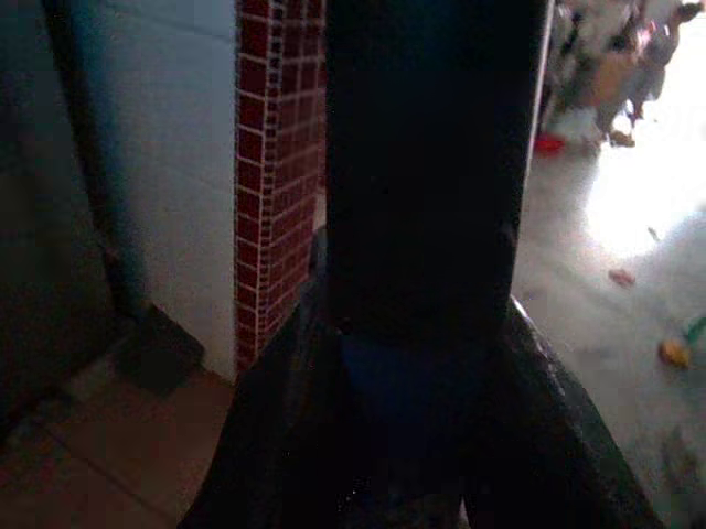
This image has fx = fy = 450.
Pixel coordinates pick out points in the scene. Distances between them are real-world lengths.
Measure the spot at pixel (241, 94) to the spot at pixel (235, 155), straight line. Write numbers in words.
nine centimetres
Work out how far the spot at pixel (241, 94) is from the camera's viewpoint. Write numbers in words.
sixty-three centimetres
Give me the direct distance from the spot at pixel (292, 57) to the spot at pixel (170, 131). Write numbers in words.
twenty-six centimetres
From this vantage point, how far off is the spot at pixel (378, 506)? Write numbers in words.
seven centimetres
Please compare the spot at pixel (234, 148) and the spot at pixel (509, 368) and say which is nearer to the camera.
the spot at pixel (509, 368)
